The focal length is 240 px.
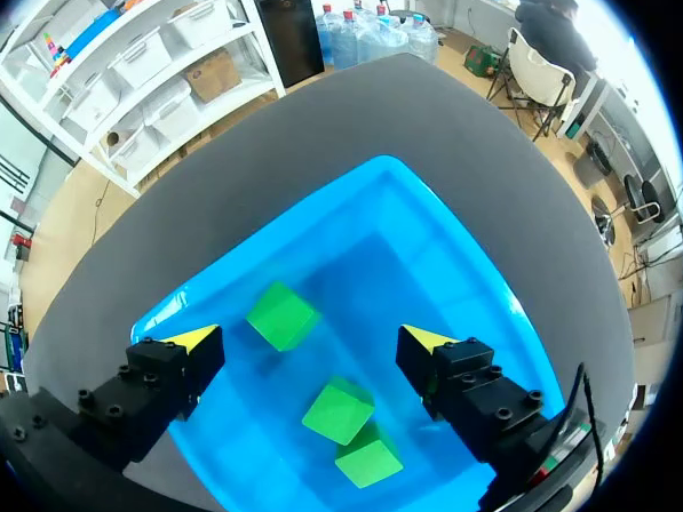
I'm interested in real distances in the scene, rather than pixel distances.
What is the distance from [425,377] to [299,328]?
72 mm

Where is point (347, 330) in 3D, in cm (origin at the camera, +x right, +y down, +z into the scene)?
(0.4, 4.9, 15.4)

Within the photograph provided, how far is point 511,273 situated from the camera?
0.157m

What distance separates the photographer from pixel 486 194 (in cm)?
17.7

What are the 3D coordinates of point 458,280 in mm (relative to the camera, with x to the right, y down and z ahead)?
(60, 13, 114)

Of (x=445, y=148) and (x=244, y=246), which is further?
(x=445, y=148)

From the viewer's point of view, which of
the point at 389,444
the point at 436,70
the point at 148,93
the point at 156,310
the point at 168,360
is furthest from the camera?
the point at 148,93

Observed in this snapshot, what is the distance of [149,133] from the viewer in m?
0.831

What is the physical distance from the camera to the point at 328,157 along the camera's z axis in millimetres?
199

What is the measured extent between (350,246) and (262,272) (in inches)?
2.68

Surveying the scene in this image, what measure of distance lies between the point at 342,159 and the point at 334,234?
0.094m

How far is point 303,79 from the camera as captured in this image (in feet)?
3.985

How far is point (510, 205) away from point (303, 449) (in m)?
0.254

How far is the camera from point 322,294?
162 mm

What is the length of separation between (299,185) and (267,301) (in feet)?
0.341

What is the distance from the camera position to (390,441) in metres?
0.122

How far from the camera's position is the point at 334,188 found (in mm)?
109

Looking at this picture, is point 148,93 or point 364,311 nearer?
point 364,311

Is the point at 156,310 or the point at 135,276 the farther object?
the point at 135,276

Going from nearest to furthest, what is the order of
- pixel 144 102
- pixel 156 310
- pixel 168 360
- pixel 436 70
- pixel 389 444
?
pixel 168 360, pixel 156 310, pixel 389 444, pixel 436 70, pixel 144 102

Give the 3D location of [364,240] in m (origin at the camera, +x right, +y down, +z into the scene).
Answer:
(0.016, -0.011, 0.169)

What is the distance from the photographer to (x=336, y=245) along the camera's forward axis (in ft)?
0.492

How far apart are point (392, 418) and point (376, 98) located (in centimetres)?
29.0
